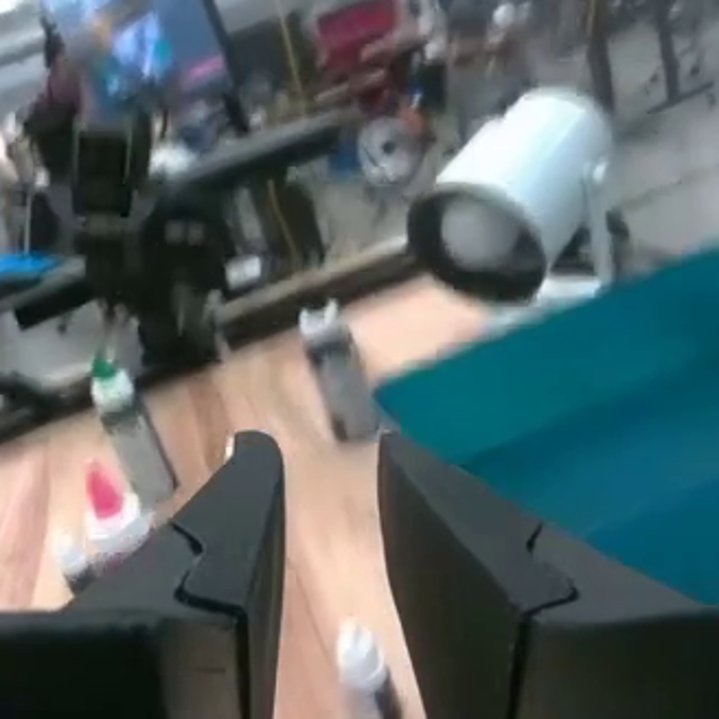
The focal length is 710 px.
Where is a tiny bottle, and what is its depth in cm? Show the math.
Position in the image: (332, 351)
Opposite edges: (318, 310), (361, 439)
Apparent size = sqrt((361 - 318)^2 + (439 - 310)^2) = 136 px
Real size: about 9.6 cm
Distance = focal length * real size / apparent size = 710 * 9.6 / 136 = 50.1 cm
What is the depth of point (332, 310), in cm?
48.5
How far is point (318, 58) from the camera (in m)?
4.711
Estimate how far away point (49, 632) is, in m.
0.035
